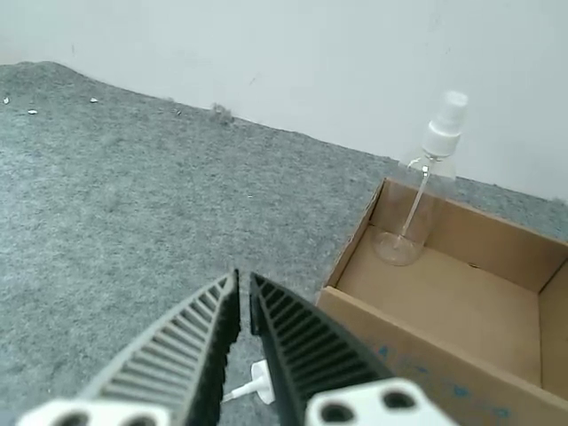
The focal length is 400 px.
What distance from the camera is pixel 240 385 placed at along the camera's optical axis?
270 mm

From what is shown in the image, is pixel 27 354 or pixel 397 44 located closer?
pixel 27 354

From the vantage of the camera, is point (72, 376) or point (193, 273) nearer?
point (72, 376)

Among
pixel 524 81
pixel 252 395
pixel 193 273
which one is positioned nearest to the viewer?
pixel 252 395

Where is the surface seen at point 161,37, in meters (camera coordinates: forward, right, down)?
(0.560, -0.168, -0.249)

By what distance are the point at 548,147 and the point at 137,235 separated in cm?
48.7

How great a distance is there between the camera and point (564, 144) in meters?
0.48

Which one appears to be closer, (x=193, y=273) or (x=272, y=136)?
(x=193, y=273)

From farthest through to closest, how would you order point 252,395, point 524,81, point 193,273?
point 524,81 > point 193,273 > point 252,395

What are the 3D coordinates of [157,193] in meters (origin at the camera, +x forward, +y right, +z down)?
(0.426, -0.133, -0.025)

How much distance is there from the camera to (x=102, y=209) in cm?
40.0

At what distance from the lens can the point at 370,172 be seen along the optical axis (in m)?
0.50

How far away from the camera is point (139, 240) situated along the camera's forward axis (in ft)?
1.24

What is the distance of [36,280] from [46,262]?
0.064 ft

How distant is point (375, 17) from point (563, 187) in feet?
1.06

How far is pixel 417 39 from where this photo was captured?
46.1cm

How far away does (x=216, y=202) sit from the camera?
42.9 centimetres

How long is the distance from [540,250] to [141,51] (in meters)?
0.56

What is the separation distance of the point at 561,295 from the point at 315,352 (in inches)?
14.01

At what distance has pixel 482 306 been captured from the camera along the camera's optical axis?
0.38 m

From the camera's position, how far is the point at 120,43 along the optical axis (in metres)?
0.58

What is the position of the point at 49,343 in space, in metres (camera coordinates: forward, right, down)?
(0.294, -0.171, 0.093)

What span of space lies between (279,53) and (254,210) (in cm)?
22.9
